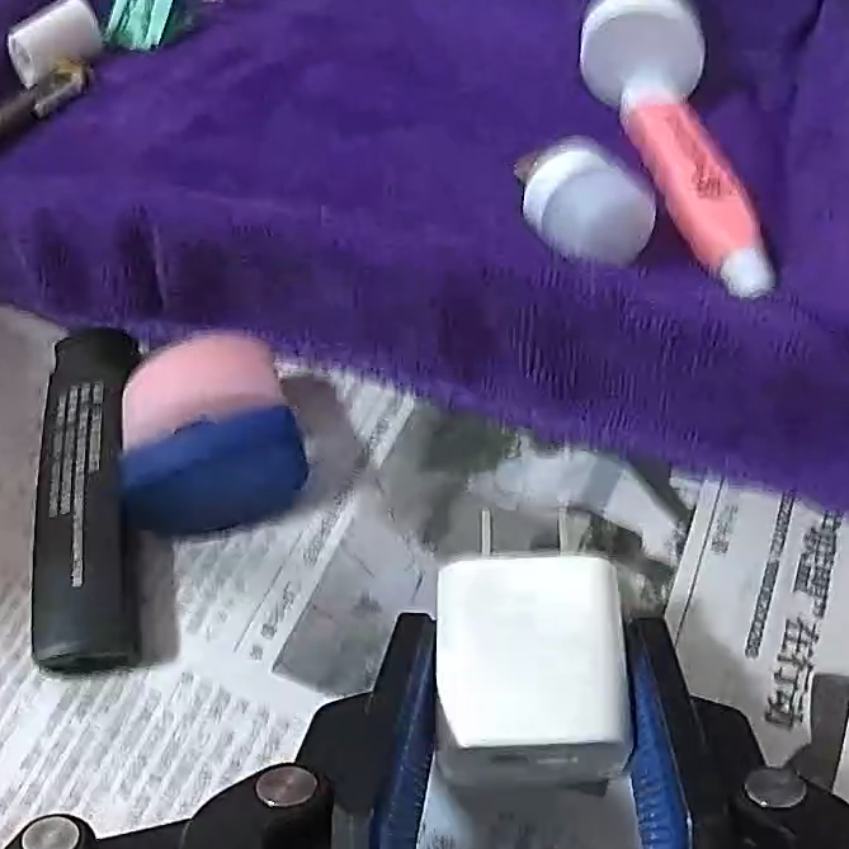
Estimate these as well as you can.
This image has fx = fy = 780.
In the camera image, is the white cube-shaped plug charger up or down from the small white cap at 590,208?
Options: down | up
down
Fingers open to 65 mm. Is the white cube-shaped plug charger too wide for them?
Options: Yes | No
No
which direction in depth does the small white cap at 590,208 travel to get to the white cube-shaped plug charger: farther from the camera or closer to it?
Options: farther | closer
closer
